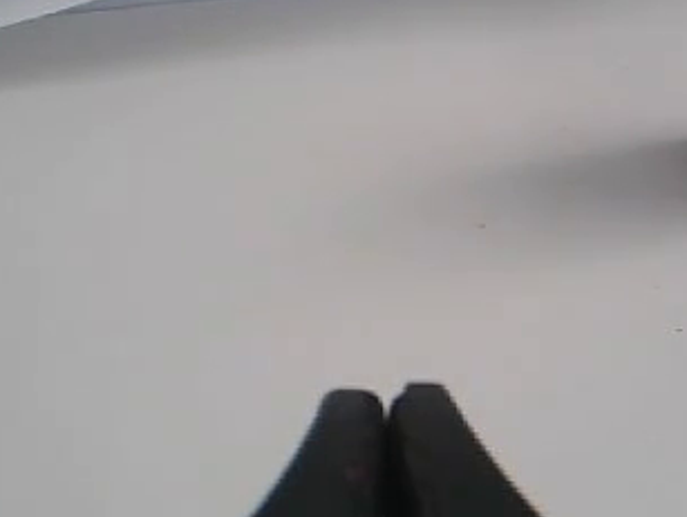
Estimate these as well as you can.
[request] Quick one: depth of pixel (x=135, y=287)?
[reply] Around 44.5 cm.
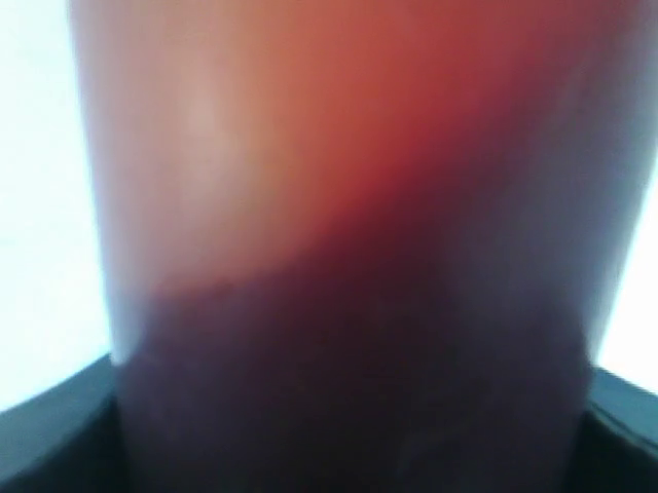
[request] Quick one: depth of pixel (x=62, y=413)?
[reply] Around 6.9 cm.
